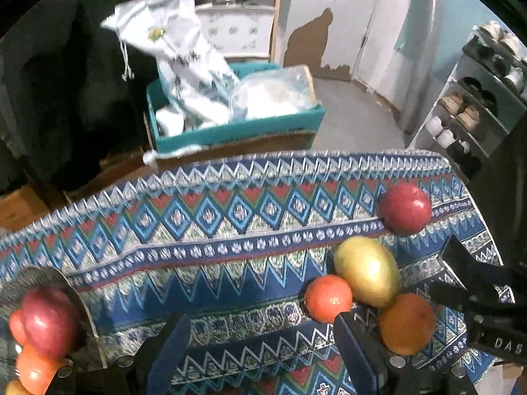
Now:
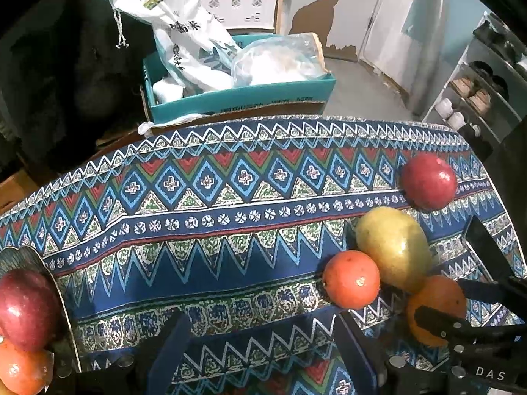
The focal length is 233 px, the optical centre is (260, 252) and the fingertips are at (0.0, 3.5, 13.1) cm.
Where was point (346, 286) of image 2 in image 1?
[325, 304]
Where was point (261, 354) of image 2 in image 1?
[253, 360]
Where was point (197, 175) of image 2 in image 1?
[199, 210]
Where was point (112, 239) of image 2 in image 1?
[127, 264]
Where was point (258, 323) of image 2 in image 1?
[250, 335]
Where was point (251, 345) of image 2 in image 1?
[245, 352]
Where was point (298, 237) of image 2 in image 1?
[285, 263]
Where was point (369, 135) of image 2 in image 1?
[351, 168]
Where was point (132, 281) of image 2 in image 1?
[147, 301]
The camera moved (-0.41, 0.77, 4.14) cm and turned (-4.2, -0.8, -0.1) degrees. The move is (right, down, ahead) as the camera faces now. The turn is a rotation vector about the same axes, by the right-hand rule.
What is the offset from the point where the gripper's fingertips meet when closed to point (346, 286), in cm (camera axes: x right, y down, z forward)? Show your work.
In image 1: (325, 304)
Lens distortion: too large to triangulate
Estimated depth ~ 16.0 cm
Right of the camera ~ 6.3 cm
Down from the camera ~ 2.5 cm
From the fingertips = (right, down, depth) - fingertips = (6.3, 2.5, 16.0) - (0.0, 3.5, 13.1) = (6.3, -1.0, 2.9) cm
Between the fingers? no
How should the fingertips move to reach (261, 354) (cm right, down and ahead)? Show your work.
In image 1: (253, 360)
Lens distortion: too large to triangulate
Estimated depth ~ 16.2 cm
Right of the camera ~ 0.1 cm
Down from the camera ~ 7.6 cm
From the fingertips = (right, down, depth) - fingertips = (0.1, 7.6, 16.2) - (0.0, 3.5, 13.1) = (0.1, 4.1, 3.1) cm
Between the fingers? no
